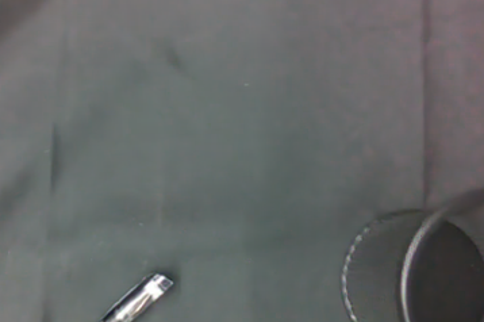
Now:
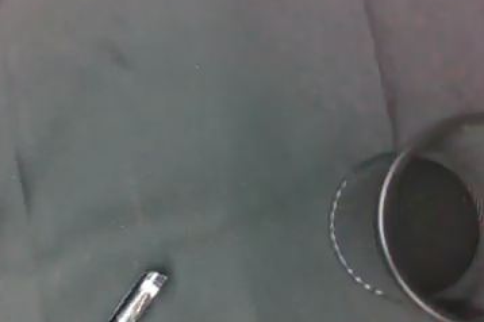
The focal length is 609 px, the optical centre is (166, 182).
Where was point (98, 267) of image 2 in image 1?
[107, 257]
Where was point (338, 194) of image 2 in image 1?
[358, 238]
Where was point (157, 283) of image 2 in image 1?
[162, 286]
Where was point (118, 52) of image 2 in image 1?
[173, 54]
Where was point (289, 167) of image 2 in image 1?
[316, 202]
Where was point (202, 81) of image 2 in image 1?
[248, 101]
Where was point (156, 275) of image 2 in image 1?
[162, 278]
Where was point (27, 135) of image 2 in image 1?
[68, 115]
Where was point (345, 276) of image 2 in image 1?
[347, 321]
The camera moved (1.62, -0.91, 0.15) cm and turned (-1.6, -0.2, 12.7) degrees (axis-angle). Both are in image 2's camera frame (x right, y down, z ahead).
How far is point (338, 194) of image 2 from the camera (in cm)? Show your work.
In image 1: (358, 238)
Lens distortion: small
With the camera's turn undone = (358, 238) rotated by (1.6, 0.2, -12.7) degrees = (366, 177)
Shift in x = 366 − 338 = 28 px
Pixels from centre = 366 − 166 = 200 px
Depth = (focal length × move right − pixels from centre × move ahead) ÷ shift = (609 × 1.62 − 200 × 0.15) ÷ 28 = (986.58 − 30) ÷ 28 = 956.58 ÷ 28 = 34.2 cm
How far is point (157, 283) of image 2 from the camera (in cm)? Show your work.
In image 1: (162, 286)
Lens distortion: small
With the camera's turn undone = (162, 286) rotated by (1.6, 0.2, -12.7) degrees = (185, 267)
Shift in x = 185 − 157 = 28 px
Pixels from centre = 185 − 166 = 19 px
Depth = (focal length × move right − pixels from centre × move ahead) ÷ shift = (609 × 1.62 − 19 × 0.15) ÷ 28 = (986.58 − 2.85) ÷ 28 = 983.73 ÷ 28 = 35.1 cm
